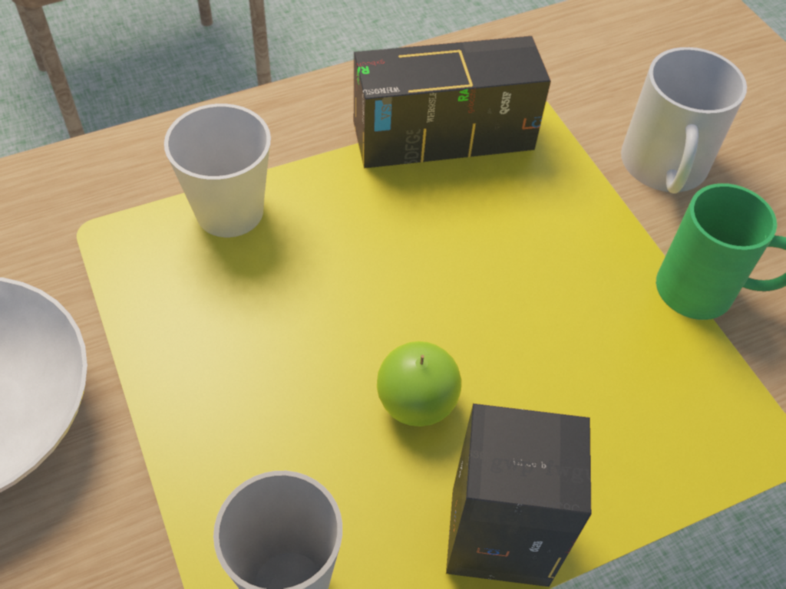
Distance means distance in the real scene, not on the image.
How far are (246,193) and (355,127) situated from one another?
0.547 feet

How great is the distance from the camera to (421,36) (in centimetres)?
211.0

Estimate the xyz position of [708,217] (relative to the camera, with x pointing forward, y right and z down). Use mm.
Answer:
(748, 263, -64)

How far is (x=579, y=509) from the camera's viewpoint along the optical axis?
51.4 centimetres

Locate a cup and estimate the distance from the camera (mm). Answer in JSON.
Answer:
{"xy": [219, 153], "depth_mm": 793}

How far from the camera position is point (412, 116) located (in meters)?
0.800

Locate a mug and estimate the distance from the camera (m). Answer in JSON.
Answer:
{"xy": [678, 125], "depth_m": 0.781}

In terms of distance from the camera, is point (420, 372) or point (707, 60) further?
point (707, 60)

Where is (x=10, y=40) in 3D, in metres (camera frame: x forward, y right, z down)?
(2.046, -0.872, -0.580)

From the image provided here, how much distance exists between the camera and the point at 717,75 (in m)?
0.819

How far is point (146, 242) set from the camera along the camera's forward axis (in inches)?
30.84

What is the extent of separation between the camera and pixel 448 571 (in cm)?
62.1

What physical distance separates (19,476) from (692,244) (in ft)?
1.714

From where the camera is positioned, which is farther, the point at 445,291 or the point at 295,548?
the point at 445,291

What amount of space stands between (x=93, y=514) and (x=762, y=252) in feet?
1.771

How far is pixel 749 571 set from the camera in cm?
140.0

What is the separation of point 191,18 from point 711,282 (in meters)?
1.701

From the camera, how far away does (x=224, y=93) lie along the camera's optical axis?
1973 mm
